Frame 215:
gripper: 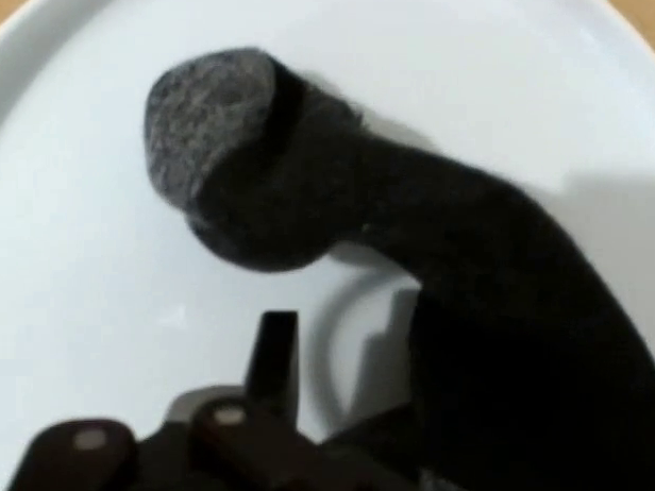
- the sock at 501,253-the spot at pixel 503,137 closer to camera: The sock at 501,253
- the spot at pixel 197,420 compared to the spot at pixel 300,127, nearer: The spot at pixel 197,420
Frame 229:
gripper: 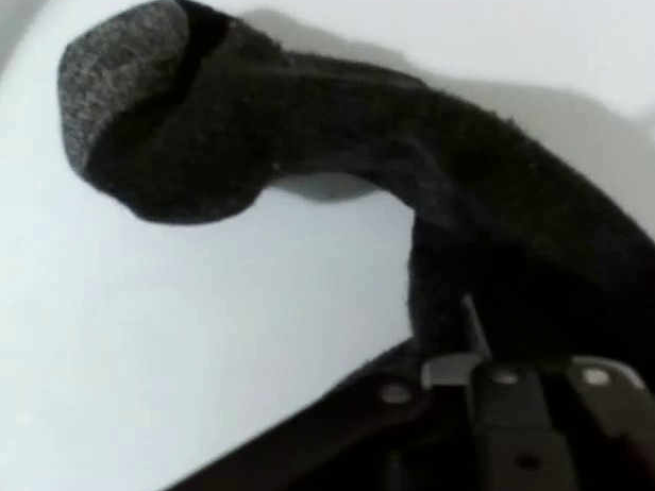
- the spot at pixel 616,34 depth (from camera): 8.8 inches
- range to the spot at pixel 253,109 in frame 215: 6.3 inches
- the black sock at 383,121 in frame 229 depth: 5.7 inches
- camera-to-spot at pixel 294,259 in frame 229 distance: 8.5 inches
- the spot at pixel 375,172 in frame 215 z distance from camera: 6.0 inches
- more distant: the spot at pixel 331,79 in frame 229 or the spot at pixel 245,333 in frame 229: The spot at pixel 245,333 in frame 229
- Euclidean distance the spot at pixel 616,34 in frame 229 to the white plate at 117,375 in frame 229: 6.7 inches
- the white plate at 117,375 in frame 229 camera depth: 8.2 inches
